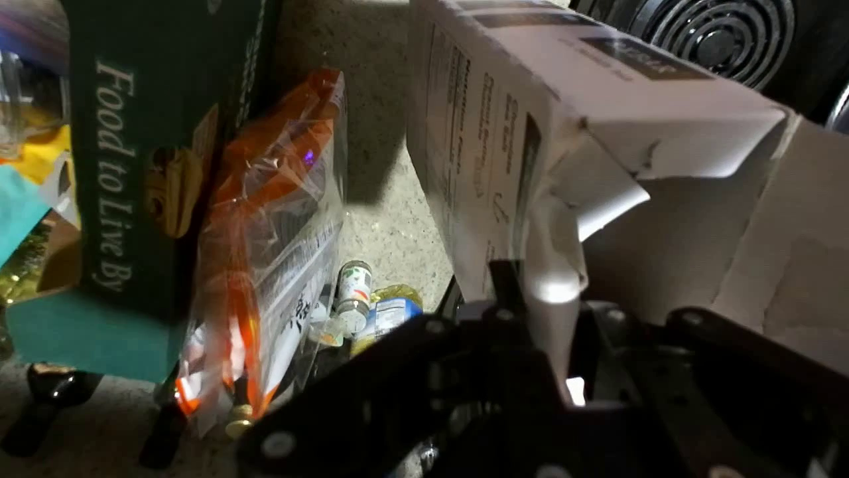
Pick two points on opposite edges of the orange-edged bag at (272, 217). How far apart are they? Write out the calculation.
Real span ~ 31.9 cm
Edges: (243, 408), (292, 90)
Span in the image = sqrt((292 - 243)**2 + (408 - 90)**2) = 322 px
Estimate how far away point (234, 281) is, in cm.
35.1
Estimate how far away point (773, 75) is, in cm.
53.5
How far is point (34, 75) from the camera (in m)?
0.37
